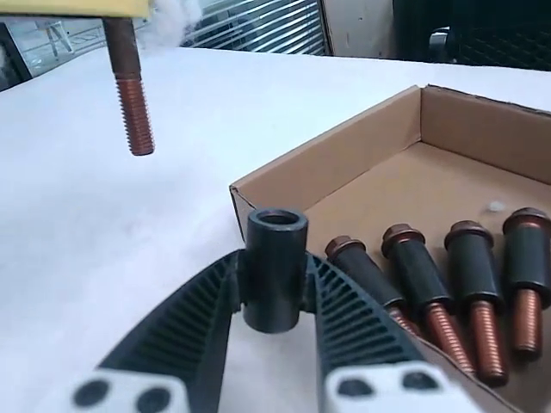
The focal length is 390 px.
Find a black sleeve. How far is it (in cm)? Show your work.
Location: (275, 268)
Edge pixels: (273, 333), (276, 209)
Size in the image = √((276 - 273)² + (333 - 209)²) = 124 px
Actual size ≈ 4.0 cm
Depth = focal length × actual size / size in the image = 390 × 4.0 / 124 = 12.6 cm
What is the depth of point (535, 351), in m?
0.146
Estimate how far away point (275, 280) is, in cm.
11.9
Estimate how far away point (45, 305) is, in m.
0.198
